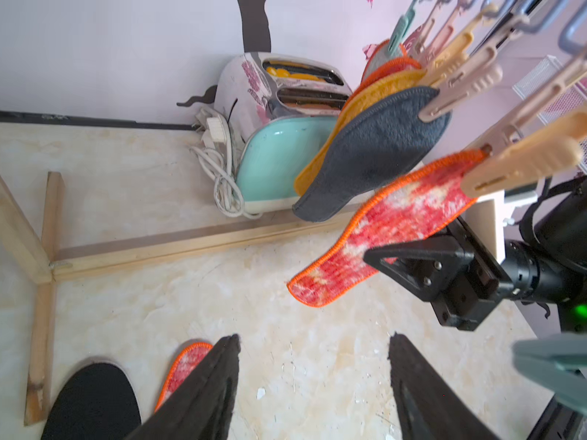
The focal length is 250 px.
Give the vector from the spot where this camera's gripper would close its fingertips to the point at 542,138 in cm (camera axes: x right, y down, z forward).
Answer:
(12.2, -8.6, 2.0)

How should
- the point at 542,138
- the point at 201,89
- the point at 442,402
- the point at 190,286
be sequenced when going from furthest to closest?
the point at 201,89
the point at 190,286
the point at 542,138
the point at 442,402

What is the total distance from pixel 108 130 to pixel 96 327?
29.7 cm

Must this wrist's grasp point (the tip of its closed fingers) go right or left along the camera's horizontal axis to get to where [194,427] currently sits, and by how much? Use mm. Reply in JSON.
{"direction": "left", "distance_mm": 34}

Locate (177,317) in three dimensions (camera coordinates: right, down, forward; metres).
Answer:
(-0.151, 0.120, 0.340)

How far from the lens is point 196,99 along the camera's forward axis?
0.491 metres

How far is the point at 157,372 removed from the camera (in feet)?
1.005

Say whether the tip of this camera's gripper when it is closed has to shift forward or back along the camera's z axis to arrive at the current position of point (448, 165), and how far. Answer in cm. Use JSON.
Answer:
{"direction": "forward", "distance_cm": 5.6}

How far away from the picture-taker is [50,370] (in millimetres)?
276

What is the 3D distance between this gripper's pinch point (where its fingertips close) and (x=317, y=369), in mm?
318

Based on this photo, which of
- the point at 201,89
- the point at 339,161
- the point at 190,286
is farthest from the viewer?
the point at 201,89

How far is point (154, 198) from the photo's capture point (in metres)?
0.403

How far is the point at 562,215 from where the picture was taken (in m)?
0.194

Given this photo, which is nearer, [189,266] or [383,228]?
[383,228]

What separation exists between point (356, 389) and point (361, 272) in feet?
0.758

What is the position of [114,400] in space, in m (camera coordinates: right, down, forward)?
(-0.187, 0.177, 0.278)

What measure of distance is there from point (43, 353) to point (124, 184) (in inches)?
8.61

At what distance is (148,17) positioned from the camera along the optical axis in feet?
1.191

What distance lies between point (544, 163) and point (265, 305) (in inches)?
13.88

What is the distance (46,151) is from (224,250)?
0.285 m

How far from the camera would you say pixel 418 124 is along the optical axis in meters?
0.210

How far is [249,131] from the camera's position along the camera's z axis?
0.331 meters

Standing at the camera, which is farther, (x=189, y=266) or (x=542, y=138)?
(x=189, y=266)

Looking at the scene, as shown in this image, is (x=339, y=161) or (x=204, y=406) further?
(x=339, y=161)

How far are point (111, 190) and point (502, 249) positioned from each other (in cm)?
48.8

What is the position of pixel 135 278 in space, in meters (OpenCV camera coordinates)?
(-0.207, 0.072, 0.343)

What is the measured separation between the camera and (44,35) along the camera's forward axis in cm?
34.4
